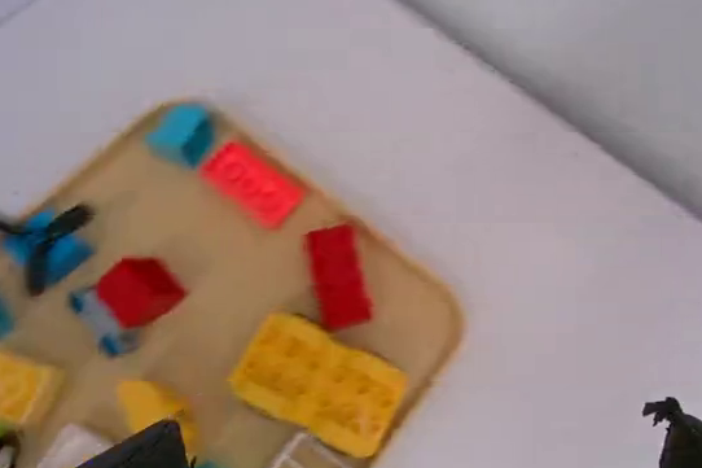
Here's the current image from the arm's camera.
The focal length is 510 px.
How much further along its pointing direction must the tool tip go to reach the level of the tray at 257,270? Measure in m. A rough figure will do.
About 0.23 meters, forward only.

Is the tray at 257,270 positioned to the left or right of the gripper in this frame?
My answer: left.

